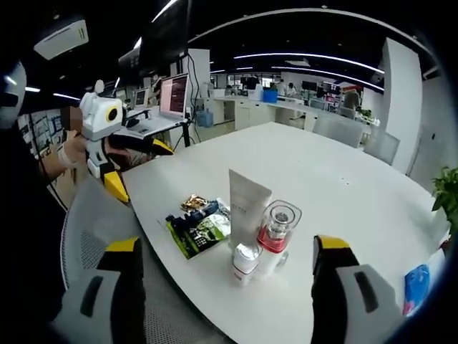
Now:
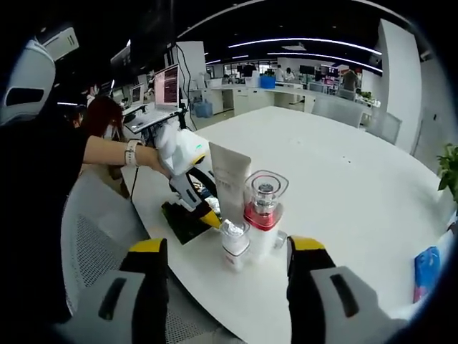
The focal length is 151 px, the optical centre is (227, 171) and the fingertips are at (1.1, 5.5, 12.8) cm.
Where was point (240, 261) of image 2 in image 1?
[247, 278]
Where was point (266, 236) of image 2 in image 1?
[275, 257]
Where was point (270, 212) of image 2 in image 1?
[282, 238]
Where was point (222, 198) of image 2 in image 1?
[235, 220]
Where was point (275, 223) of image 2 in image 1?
[284, 248]
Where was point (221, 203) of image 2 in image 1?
[234, 225]
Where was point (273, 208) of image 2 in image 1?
[285, 234]
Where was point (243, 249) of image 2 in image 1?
[253, 268]
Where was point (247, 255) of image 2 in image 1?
[254, 273]
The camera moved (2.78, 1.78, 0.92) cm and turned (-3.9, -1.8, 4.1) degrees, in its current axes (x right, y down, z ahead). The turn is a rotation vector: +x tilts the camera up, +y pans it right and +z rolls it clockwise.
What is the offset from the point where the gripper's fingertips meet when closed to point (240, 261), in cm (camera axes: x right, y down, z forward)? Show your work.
Same point in image 1: (247, 278)
Lens distortion: too large to triangulate
Depth by eye ≈ 17.8 cm
Right of the camera ≈ 1.7 cm
Down from the camera ≈ 12.2 cm
From the fingertips = (right, down, depth) − fingertips = (1.7, 12.2, 17.8) − (1.1, 5.5, 12.8) = (0.6, 6.7, 5.0) cm
Between the fingers? no
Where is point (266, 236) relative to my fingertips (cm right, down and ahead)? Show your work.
Same point in image 1: (275, 257)
Lens distortion: too large to triangulate
Depth by eye ≈ 15.7 cm
Right of the camera ≈ 4.5 cm
Down from the camera ≈ 7.4 cm
From the fingertips = (right, down, depth) − fingertips = (4.5, 7.4, 15.7) − (1.1, 5.5, 12.8) = (3.4, 1.9, 2.9) cm
Between the fingers? no
